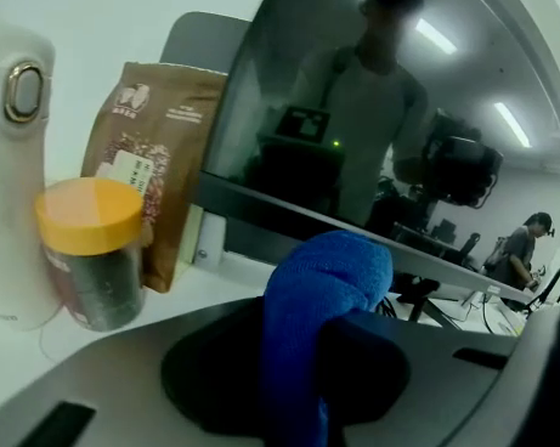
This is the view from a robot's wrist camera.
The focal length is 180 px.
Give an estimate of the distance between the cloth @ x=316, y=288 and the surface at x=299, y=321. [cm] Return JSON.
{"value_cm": 1.6}

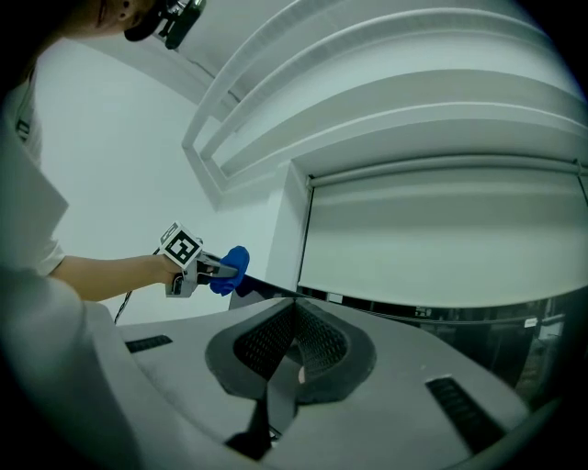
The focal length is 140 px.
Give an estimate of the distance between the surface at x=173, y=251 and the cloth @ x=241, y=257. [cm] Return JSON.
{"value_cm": 16.6}

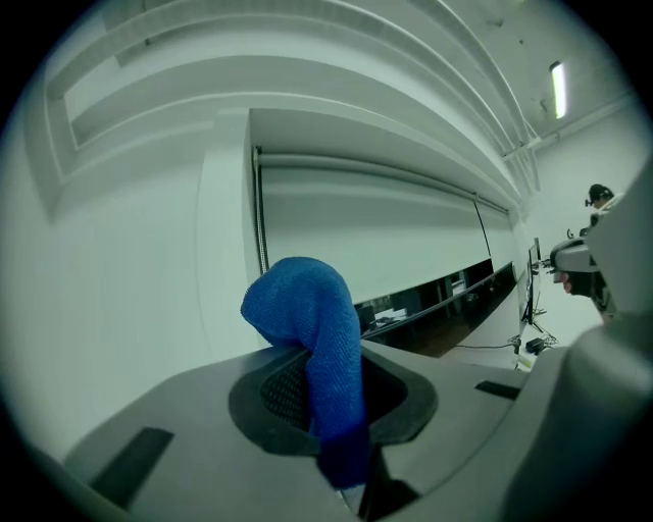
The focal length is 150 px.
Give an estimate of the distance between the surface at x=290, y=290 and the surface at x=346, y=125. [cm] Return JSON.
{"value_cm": 63.9}

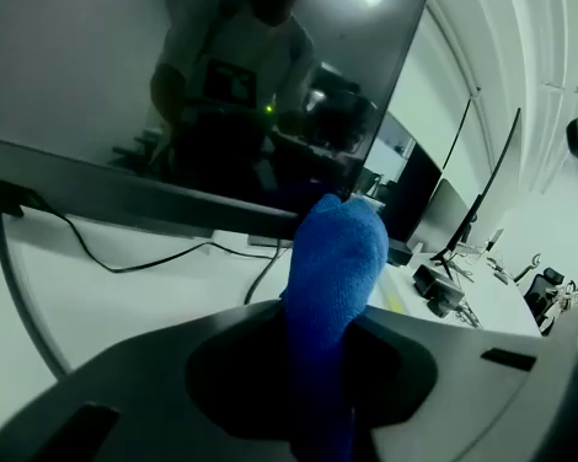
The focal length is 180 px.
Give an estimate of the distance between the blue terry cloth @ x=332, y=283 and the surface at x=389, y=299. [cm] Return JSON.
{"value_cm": 24.2}

